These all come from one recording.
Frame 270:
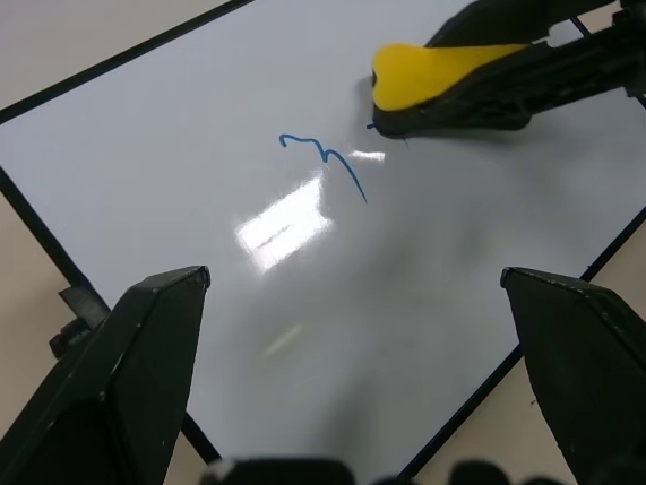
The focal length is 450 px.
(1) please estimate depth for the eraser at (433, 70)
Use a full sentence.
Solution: The eraser at (433, 70) appears at a camera distance of 0.181 m.
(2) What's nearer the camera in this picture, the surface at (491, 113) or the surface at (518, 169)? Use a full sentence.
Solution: Of the surface at (491, 113) and the surface at (518, 169), the lower depth value goes to the surface at (491, 113).
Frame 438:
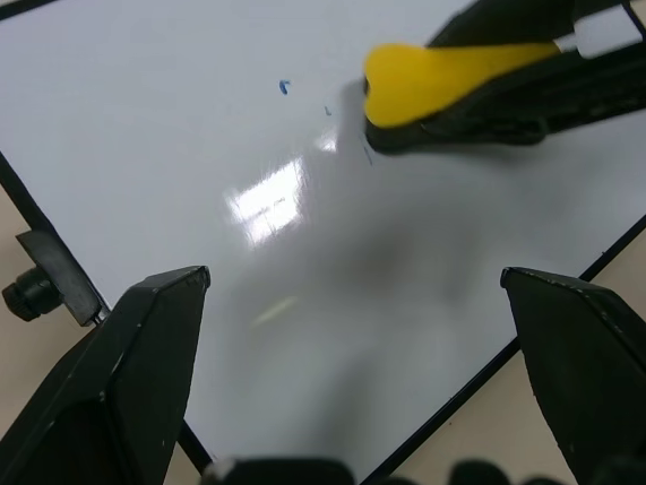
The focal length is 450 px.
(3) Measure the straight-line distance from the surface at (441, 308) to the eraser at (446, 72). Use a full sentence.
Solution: The 3D distance between the surface at (441, 308) and the eraser at (446, 72) comes to 0.082 m.
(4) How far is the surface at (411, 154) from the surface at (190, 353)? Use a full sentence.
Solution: Measured point to point, the surface at (411, 154) and the surface at (190, 353) are 0.116 m apart.
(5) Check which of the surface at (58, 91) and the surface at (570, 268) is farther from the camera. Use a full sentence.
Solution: Between the surface at (570, 268) and the surface at (58, 91), the one that lies farther from the camera is the surface at (570, 268).
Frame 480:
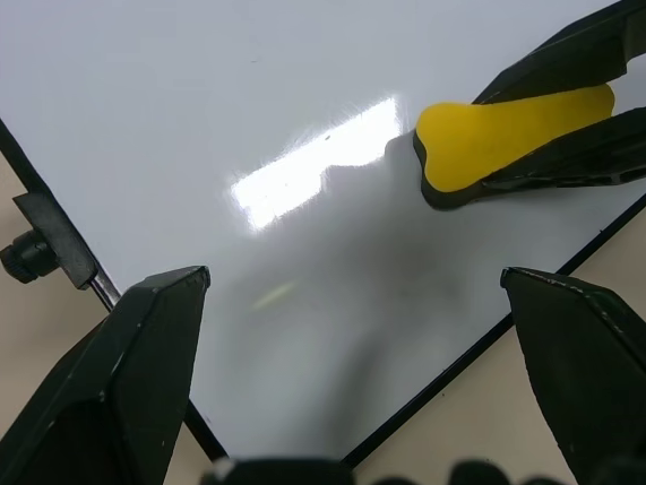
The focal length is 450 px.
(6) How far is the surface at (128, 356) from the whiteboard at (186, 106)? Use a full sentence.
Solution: The real-world distance between the surface at (128, 356) and the whiteboard at (186, 106) is approximately 0.098 m.
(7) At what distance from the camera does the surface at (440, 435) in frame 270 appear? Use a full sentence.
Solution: The picture puts the surface at (440, 435) in frame 270 at a depth of 0.167 m.
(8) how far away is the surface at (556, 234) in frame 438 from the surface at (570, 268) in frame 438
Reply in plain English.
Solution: Straight-line distance, the surface at (570, 268) in frame 438 to the surface at (556, 234) in frame 438: 0.015 m.
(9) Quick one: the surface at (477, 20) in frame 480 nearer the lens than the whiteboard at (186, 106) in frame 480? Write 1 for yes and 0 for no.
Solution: 0
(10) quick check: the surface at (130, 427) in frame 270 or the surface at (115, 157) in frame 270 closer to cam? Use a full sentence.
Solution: Depth-wise, of the surface at (130, 427) in frame 270 and the surface at (115, 157) in frame 270, the nearer is the surface at (130, 427) in frame 270.
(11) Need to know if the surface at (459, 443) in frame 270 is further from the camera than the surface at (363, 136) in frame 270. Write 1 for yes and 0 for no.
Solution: 0
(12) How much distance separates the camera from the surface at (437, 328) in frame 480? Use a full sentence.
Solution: The camera sees the surface at (437, 328) in frame 480 at a depth of 0.150 m.
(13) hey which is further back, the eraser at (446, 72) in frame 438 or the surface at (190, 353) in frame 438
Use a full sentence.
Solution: Given the eraser at (446, 72) in frame 438 and the surface at (190, 353) in frame 438, the farther one from the lens is the eraser at (446, 72) in frame 438.
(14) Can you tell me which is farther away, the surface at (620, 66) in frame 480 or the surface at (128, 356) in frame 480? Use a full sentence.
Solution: From the camera's viewpoint, the farther of the surface at (620, 66) in frame 480 and the surface at (128, 356) in frame 480 is the surface at (620, 66) in frame 480.
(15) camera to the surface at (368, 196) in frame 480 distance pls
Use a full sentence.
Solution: The camera sees the surface at (368, 196) in frame 480 at a depth of 0.155 m.
